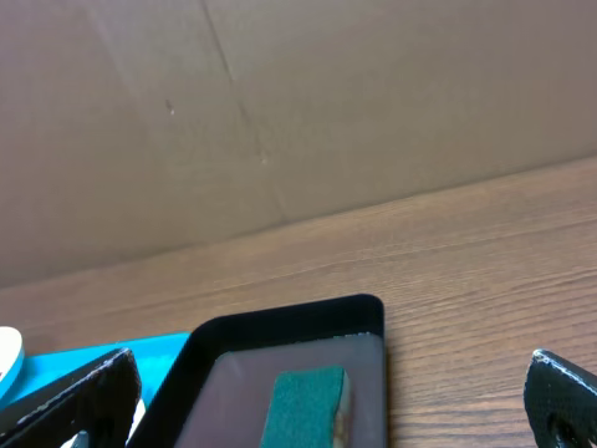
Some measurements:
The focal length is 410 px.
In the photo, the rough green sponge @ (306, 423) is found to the left of the gripper.
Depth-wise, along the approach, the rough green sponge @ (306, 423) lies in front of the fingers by 12 centimeters.
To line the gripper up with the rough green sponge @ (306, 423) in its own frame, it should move 2 centimeters left and 16 centimeters down.
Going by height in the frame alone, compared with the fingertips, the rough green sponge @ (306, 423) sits lower.
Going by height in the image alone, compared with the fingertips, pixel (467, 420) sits lower.
